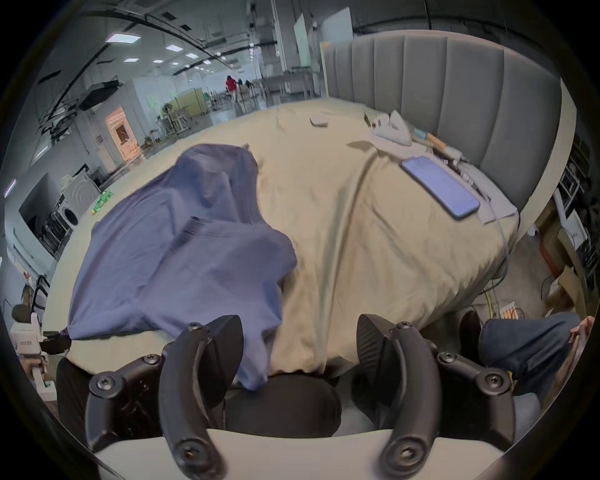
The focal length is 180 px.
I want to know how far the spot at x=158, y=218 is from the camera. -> 11.6 in
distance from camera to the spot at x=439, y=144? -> 13.1 in
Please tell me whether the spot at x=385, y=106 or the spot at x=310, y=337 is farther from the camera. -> the spot at x=385, y=106
